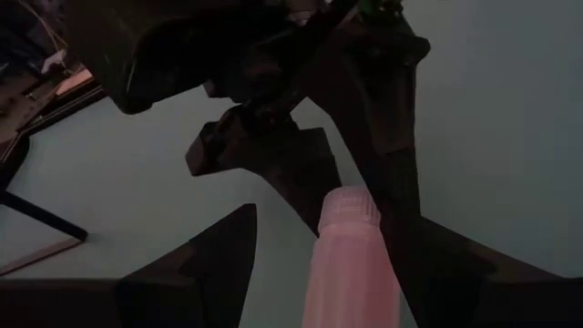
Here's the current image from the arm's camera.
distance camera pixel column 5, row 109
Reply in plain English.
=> Pixel column 5, row 109 has a depth from the camera of 3332 millimetres.
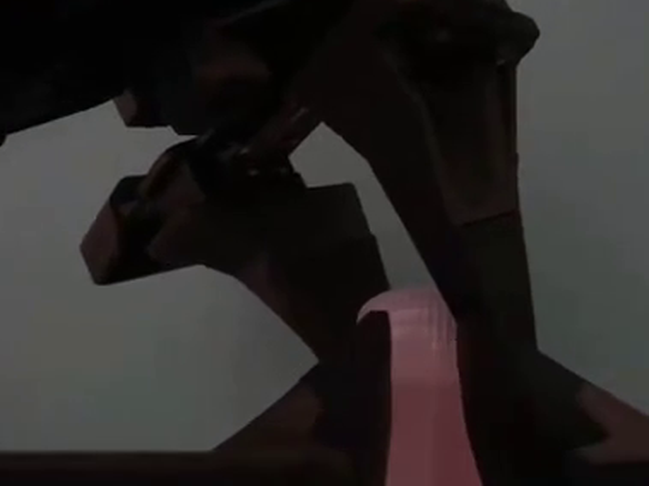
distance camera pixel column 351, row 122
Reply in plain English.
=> Pixel column 351, row 122 has a depth from the camera of 109 millimetres.
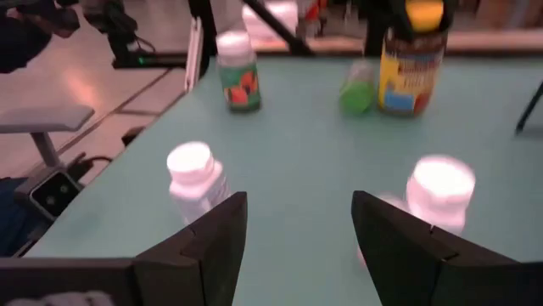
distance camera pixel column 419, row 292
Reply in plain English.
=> Pixel column 419, row 292 has a depth from the camera of 65 millimetres.
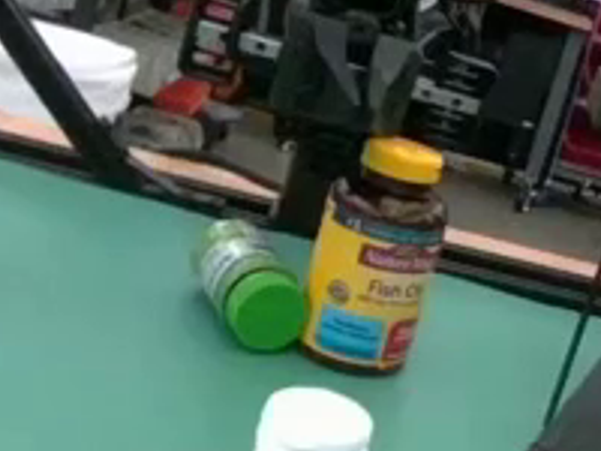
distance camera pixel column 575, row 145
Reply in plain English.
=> Pixel column 575, row 145 has a depth from the camera of 4330 millimetres.
